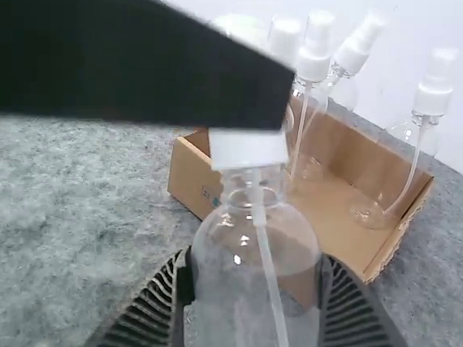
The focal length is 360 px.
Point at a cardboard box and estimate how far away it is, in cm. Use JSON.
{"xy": [365, 249], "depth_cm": 30.0}
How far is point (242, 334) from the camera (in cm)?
12.3
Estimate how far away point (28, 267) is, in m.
0.216
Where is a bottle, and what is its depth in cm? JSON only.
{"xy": [380, 210], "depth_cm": 33.9}
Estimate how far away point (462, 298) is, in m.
0.288
